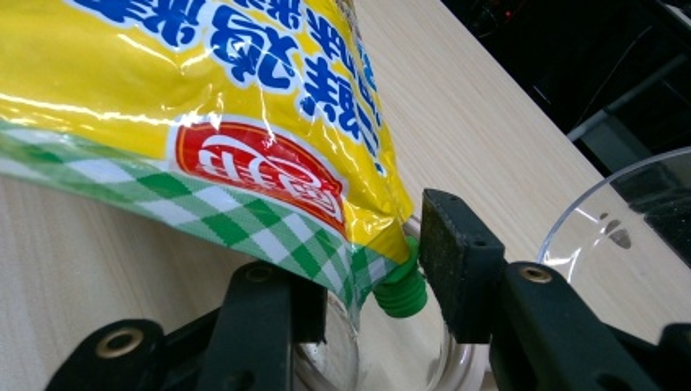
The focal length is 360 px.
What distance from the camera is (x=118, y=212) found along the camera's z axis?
0.583ft

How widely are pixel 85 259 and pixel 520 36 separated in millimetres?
1944

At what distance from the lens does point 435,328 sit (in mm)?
222

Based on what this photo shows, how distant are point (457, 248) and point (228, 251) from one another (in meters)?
0.147

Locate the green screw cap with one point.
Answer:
[400, 295]

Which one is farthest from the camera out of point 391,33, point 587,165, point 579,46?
point 579,46

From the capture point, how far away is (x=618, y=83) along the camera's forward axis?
147.4 centimetres

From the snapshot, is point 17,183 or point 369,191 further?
point 17,183

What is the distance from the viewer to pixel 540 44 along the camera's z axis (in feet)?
5.165

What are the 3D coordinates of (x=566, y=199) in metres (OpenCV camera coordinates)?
(0.241, 0.005, 0.383)

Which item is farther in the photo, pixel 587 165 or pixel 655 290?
pixel 587 165

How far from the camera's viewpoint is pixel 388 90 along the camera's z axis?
0.346 meters

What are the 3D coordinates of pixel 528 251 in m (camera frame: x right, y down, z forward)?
(0.159, 0.049, 0.306)

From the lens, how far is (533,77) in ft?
5.169

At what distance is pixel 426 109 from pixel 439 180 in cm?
8.9

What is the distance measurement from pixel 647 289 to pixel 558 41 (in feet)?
4.905

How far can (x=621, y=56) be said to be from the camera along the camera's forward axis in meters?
1.450

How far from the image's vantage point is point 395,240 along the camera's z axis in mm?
96
